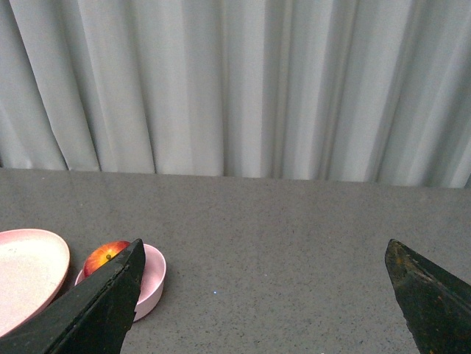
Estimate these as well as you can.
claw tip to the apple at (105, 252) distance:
0.35 m.
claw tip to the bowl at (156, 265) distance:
0.37 m.
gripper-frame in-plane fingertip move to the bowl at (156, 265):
0.13 m to the left, 0.26 m down.
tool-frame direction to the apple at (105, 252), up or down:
Down.
